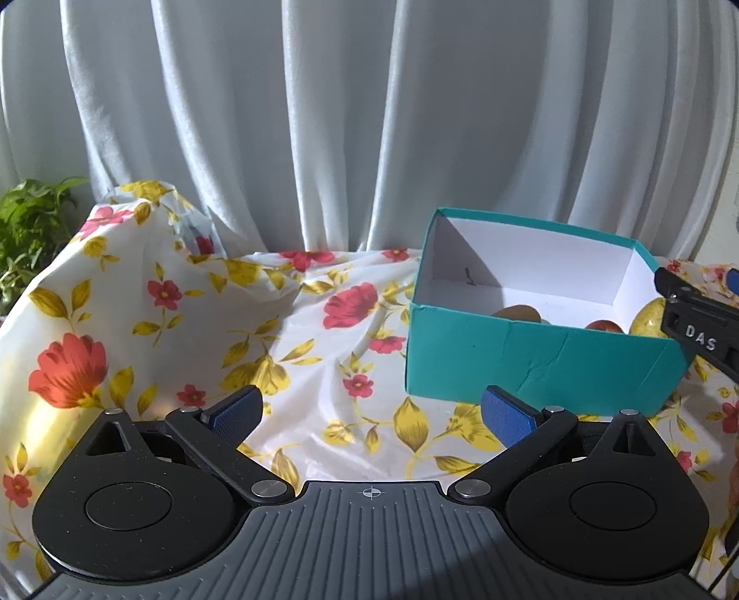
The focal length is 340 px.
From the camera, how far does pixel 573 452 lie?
0.266 ft

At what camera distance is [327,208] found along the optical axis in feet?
1.536

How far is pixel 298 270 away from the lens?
0.486 m

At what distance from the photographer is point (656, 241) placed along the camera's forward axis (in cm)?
53.0

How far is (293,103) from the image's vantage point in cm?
35.7

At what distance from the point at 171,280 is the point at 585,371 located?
433 mm

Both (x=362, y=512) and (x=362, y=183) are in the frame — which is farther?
(x=362, y=183)

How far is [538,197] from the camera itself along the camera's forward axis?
49.0 centimetres

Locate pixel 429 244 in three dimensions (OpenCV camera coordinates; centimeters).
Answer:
(6.7, -6.9, 38.7)

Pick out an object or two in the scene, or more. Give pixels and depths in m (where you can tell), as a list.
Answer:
- floral cloth (208, 323): 0.377 m
- yellow-green pear (649, 319): 0.251 m
- red apple (603, 327)
- teal box (531, 365): 0.260 m
- brown kiwi (517, 313)
- green plant (28, 222)

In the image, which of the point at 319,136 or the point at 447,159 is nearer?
the point at 319,136

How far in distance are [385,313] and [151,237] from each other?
0.961 feet

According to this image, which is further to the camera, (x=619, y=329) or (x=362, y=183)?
(x=362, y=183)

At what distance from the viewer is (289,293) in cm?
43.7

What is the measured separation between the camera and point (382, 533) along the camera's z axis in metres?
0.050

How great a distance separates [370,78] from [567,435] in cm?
44.1

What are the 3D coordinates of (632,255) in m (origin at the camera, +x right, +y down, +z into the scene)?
(0.350, -0.067, 0.359)

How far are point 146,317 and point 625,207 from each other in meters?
0.736
